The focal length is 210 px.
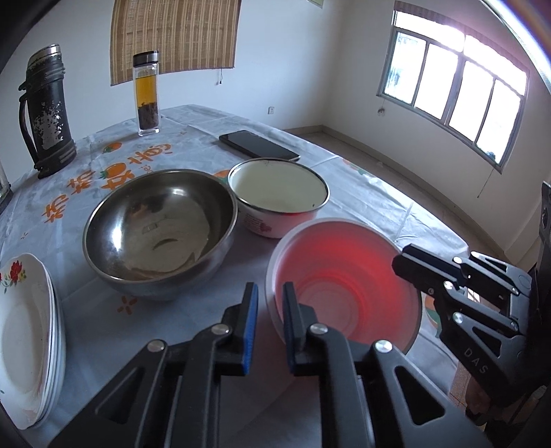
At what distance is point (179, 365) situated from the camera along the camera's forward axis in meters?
0.06

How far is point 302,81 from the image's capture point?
2.22m

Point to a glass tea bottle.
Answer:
(147, 95)

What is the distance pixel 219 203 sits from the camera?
0.17 m

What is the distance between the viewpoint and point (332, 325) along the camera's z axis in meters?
0.16

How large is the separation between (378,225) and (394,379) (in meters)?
0.25

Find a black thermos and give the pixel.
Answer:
(47, 110)

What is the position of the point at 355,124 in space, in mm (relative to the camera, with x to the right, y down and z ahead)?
(1329, -1695, 2706)

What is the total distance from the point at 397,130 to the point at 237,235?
10.381 ft

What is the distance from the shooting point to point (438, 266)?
11.6cm

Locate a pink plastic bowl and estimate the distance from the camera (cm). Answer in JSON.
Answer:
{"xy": [348, 289], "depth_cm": 17.0}

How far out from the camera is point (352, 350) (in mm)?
66

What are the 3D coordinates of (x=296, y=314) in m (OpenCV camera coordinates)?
(0.012, 0.034, 0.087)

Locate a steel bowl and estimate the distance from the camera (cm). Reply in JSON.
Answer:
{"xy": [158, 224], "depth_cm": 17.8}

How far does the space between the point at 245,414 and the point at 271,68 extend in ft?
8.67

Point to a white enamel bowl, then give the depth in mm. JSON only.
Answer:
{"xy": [276, 193], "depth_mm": 249}

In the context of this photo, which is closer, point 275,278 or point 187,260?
point 275,278

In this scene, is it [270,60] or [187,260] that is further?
[270,60]

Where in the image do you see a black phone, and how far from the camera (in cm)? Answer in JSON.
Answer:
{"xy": [258, 145], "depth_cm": 37.2}

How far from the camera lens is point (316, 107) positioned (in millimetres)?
2719

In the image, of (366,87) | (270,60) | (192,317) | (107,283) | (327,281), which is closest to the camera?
(107,283)

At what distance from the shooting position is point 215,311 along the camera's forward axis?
156 millimetres

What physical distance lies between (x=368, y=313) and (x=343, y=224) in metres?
0.08
